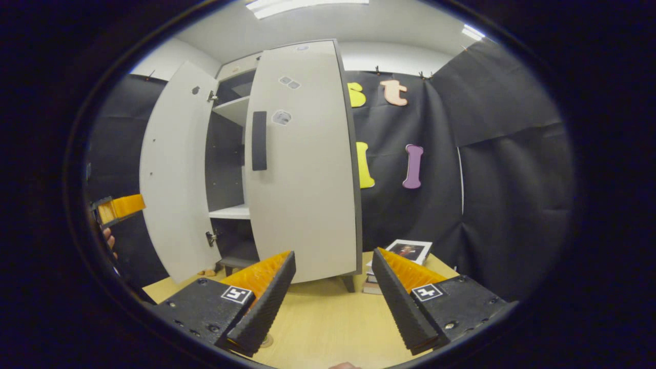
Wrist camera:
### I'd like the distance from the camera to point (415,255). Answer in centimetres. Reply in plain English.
Approximately 47.3 centimeters.

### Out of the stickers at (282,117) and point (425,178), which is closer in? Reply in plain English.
The stickers at (282,117) is closer.

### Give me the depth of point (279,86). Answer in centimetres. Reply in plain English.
33.1 centimeters from the camera.

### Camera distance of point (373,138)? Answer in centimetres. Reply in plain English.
The depth is 87.1 centimeters.

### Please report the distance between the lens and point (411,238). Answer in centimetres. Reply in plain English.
Point (411,238) sits about 93.7 centimeters away.

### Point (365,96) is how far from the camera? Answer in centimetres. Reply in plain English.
I'd estimate 88.0 centimeters.

